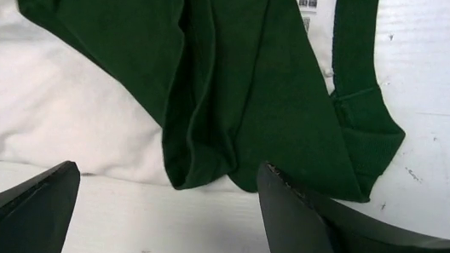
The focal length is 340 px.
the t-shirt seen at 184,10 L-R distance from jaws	right 0.007 meters
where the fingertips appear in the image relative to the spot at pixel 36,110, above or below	below
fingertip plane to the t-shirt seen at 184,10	0.119 meters
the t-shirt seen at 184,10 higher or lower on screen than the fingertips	higher
